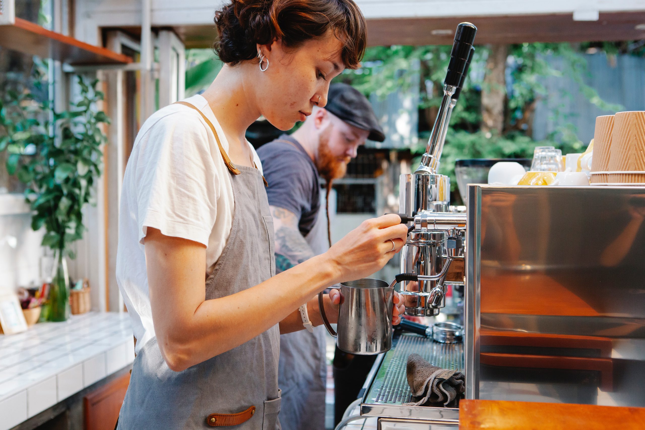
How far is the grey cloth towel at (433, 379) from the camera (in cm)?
87.4
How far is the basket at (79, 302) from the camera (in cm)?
224.8
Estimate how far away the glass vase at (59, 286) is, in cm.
209.0
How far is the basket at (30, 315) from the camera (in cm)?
200.6
